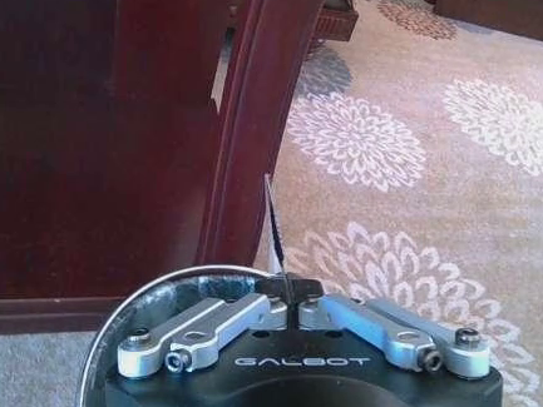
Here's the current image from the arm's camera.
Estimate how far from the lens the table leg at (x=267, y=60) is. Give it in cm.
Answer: 47.0 cm.
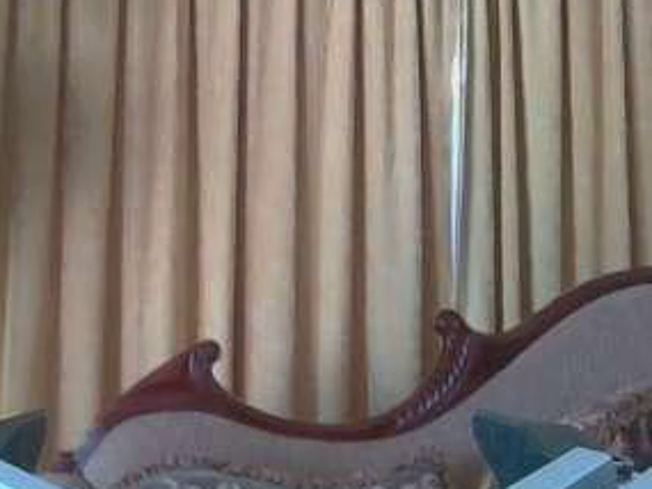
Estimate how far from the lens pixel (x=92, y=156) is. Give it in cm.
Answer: 257.3 cm.
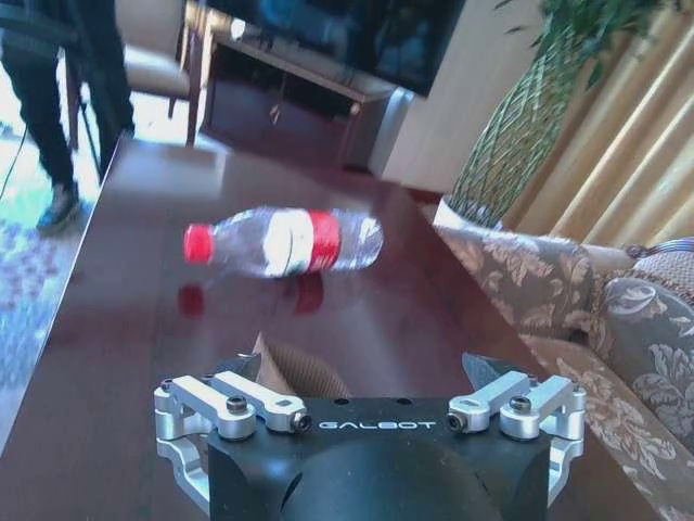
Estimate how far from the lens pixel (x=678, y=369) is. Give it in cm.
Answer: 107.7 cm.
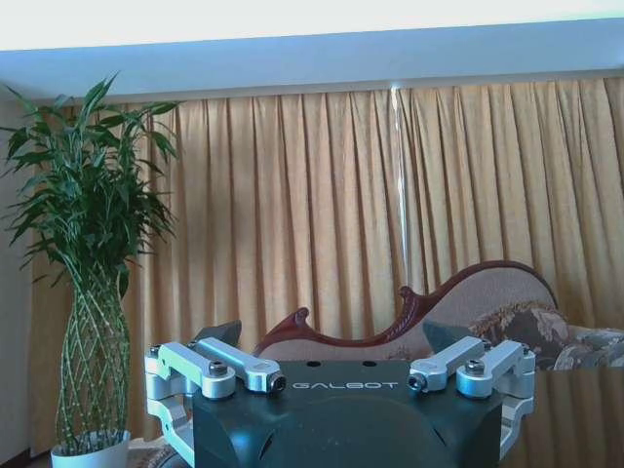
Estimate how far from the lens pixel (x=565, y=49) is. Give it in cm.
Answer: 219.6 cm.
